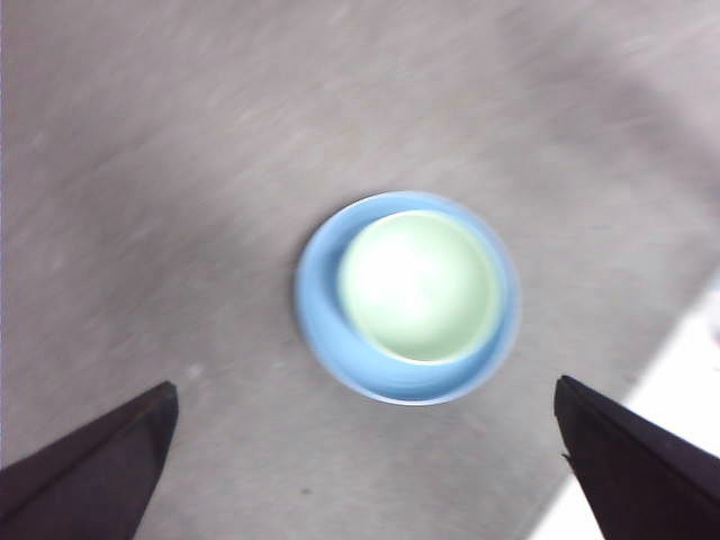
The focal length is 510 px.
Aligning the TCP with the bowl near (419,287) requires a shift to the right.
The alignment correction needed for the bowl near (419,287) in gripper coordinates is 4.7 cm right and 11.5 cm down.
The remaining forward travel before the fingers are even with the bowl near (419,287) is 34.8 cm.
